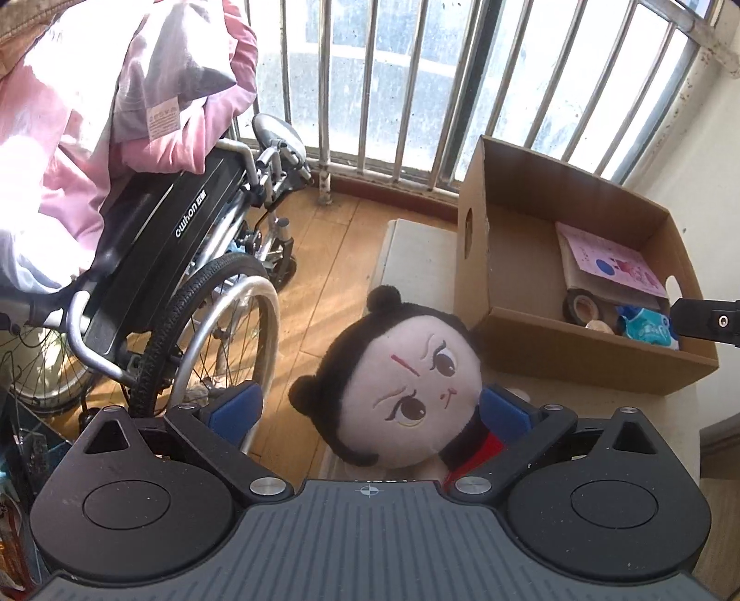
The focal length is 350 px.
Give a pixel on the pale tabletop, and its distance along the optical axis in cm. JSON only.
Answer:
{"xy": [416, 259], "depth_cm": 42.4}

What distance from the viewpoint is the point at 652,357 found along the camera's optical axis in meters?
0.271

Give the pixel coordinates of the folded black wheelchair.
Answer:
(185, 259)

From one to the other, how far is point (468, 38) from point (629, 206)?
2.023ft

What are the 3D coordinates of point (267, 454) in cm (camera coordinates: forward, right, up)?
(77.4, -26.6, -35.6)

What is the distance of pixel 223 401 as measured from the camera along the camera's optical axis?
4.16 inches

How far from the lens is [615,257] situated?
438 mm

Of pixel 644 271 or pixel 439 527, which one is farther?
pixel 644 271

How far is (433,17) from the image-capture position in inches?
25.57

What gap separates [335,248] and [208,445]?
101.8 cm

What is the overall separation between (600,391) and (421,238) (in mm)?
304

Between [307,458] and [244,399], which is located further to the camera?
[307,458]

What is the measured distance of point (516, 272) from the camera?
439 mm

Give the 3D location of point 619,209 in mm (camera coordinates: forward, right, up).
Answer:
(433, 393, 162)

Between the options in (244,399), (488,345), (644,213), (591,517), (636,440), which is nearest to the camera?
(591,517)

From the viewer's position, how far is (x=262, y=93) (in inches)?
38.08

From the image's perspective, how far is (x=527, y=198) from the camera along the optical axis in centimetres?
46.1

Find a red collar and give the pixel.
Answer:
(478,456)

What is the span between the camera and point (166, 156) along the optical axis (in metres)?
0.257

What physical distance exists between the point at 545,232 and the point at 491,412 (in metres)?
0.446
